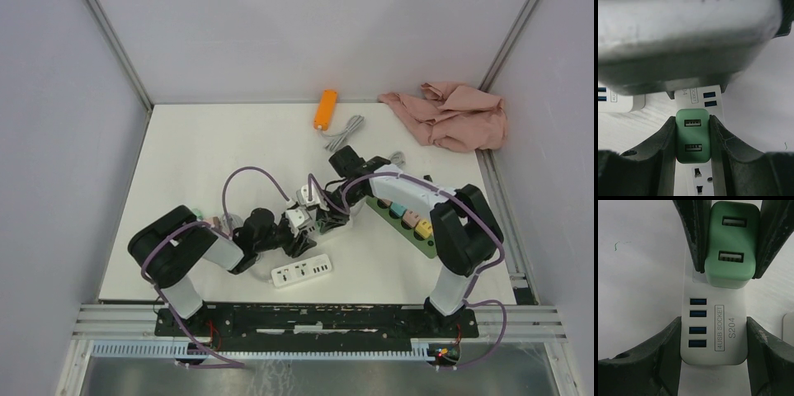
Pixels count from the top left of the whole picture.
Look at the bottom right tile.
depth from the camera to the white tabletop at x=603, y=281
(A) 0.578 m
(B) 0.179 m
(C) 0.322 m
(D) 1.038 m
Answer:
B
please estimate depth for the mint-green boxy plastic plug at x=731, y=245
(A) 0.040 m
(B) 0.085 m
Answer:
B
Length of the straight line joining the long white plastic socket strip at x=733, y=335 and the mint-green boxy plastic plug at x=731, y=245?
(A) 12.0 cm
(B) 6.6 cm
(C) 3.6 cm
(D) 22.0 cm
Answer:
B
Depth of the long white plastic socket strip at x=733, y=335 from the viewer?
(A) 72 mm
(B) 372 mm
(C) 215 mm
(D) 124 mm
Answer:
D
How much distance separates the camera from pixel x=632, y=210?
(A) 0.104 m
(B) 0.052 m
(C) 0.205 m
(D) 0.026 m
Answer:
C
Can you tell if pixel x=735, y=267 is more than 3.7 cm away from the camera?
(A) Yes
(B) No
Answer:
A
